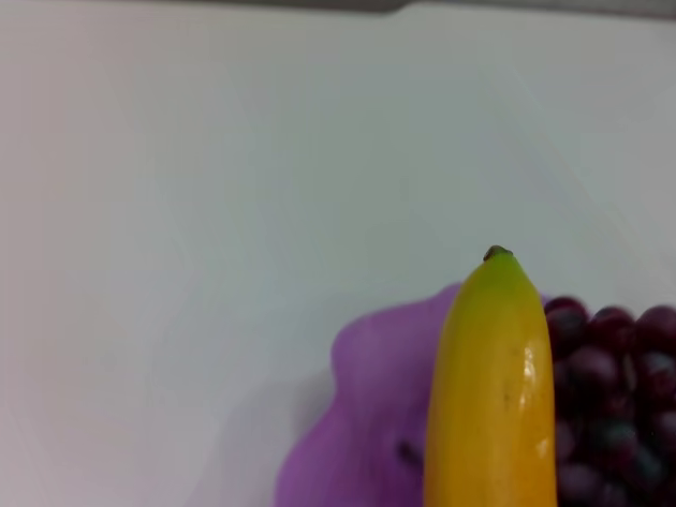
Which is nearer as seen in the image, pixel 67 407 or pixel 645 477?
pixel 645 477

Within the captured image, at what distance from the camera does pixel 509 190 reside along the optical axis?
381 millimetres

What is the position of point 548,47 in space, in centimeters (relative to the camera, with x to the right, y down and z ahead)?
(15.7, -15.3, 49.2)

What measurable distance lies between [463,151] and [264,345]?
182 mm

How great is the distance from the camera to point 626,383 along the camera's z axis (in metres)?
0.20

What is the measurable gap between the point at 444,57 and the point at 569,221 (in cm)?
14.6

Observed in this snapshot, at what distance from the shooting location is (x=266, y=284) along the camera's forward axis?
0.30 metres

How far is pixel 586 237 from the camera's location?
1.227 feet

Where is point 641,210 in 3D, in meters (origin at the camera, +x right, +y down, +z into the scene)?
(0.185, -0.026, 0.405)

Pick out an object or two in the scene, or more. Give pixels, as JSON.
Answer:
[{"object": "plate", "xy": [367, 426]}, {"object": "banana", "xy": [490, 393]}, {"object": "grapes", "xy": [614, 383]}]

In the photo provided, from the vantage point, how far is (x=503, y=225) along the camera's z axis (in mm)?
361

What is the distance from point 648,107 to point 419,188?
23.6cm

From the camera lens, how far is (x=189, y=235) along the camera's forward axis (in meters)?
0.31

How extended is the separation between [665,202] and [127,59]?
1.108 feet

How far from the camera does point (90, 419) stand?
248 mm

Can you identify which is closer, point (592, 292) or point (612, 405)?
point (612, 405)

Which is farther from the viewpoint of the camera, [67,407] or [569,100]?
[569,100]

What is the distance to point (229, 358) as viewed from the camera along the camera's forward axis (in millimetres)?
276
